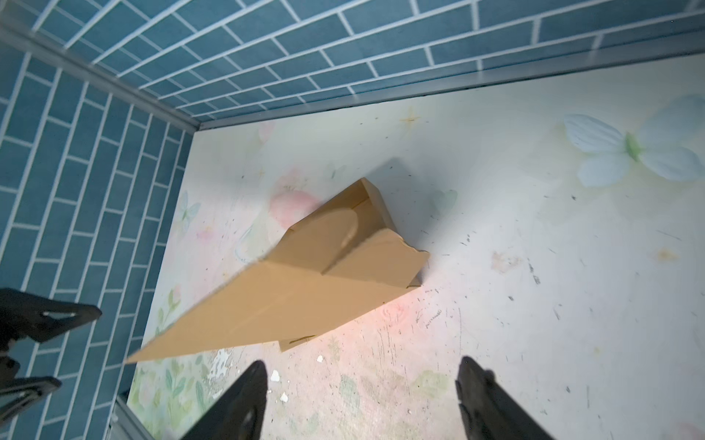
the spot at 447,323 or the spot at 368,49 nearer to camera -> The spot at 447,323
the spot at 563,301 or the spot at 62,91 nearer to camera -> The spot at 563,301
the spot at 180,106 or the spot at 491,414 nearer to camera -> The spot at 491,414
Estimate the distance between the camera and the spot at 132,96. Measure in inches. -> Around 24.8 inches
